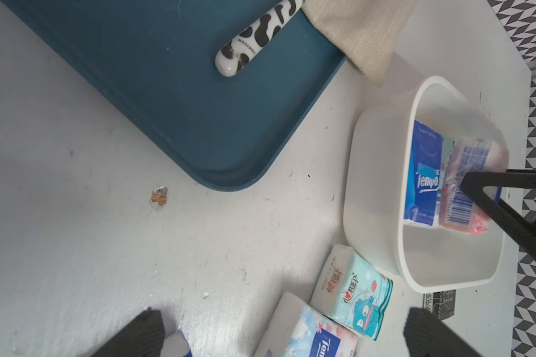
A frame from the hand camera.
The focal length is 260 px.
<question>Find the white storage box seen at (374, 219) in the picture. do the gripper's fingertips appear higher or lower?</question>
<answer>lower</answer>
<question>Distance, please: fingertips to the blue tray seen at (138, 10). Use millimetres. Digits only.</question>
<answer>156</answer>
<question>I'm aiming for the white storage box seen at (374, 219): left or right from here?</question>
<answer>right</answer>
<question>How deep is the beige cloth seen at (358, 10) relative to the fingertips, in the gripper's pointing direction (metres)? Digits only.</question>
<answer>0.192</answer>
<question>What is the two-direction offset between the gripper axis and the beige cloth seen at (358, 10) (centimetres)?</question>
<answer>right: 7.9; up: 10.0</answer>
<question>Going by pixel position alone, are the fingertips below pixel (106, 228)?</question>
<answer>yes</answer>
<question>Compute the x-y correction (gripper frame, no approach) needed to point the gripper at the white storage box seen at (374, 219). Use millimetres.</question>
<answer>right: 86; down: 42</answer>
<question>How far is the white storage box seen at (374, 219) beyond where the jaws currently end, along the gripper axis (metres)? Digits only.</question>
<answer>0.106</answer>
